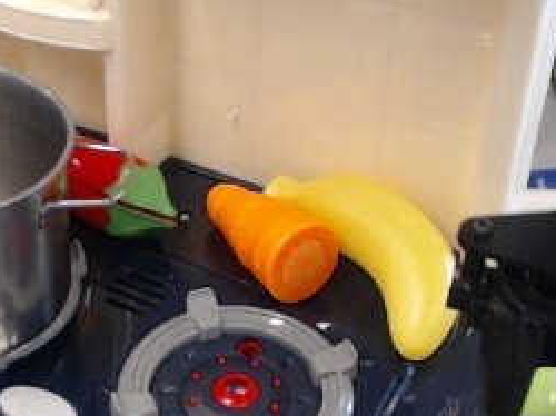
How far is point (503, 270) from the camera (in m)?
0.37
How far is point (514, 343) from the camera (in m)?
0.38
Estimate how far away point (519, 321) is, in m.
0.37
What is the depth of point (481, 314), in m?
0.37
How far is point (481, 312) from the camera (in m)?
0.37
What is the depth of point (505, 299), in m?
0.37
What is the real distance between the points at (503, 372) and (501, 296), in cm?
2.6
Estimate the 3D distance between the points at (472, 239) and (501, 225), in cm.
1.0
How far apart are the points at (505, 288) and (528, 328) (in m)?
0.01
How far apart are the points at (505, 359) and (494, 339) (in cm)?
0.9
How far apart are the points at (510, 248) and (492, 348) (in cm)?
3.1
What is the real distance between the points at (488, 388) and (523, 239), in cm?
5.0
